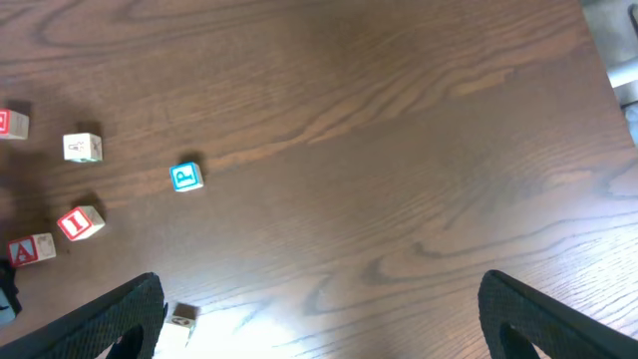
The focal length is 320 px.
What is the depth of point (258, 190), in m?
0.44
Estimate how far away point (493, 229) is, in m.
0.47
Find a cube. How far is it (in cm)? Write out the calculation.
Pixel: (29, 248)
Endpoints: (28, 237), (34, 262)
Size in the image = √((34 − 28)² + (262 − 237)²) = 26 px
True size ≈ 3.0 cm
Depth = focal length × true size / size in the image = 320 × 3.0 / 26 = 36.9 cm
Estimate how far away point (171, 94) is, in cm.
43.8
